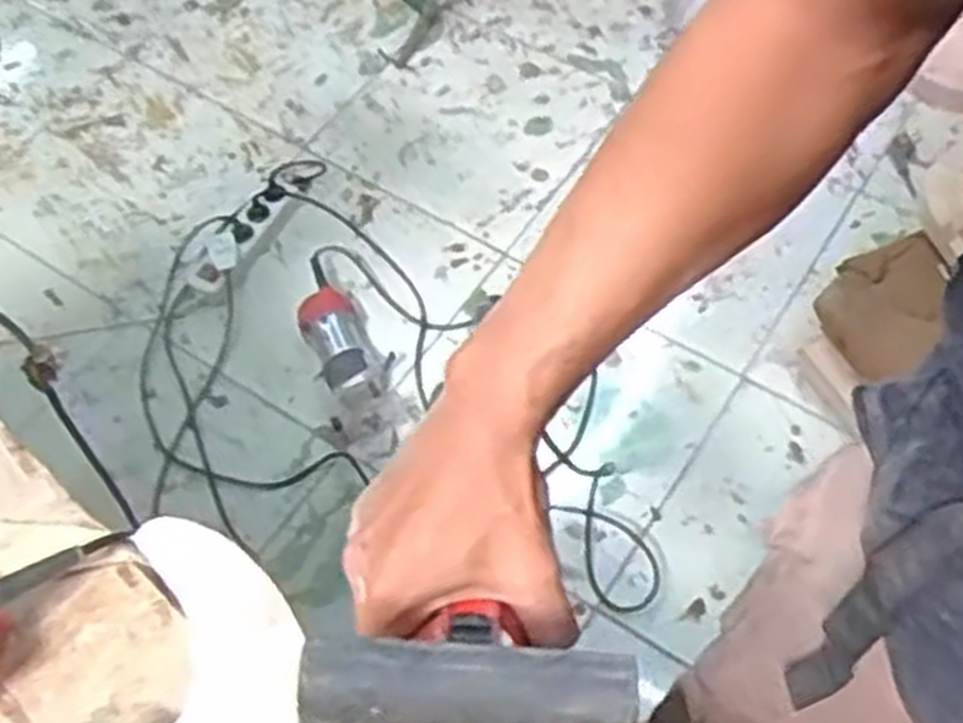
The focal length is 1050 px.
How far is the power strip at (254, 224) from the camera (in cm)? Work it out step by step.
Opposite edges: (308, 159), (192, 288)
Real size ≈ 26.4 cm
Size in the image = √((308 - 192)² + (288 - 159)²) = 173 px
Distance from the camera = focal length × real size / size in the image = 1050 × 26.4 / 173 = 160.2 cm
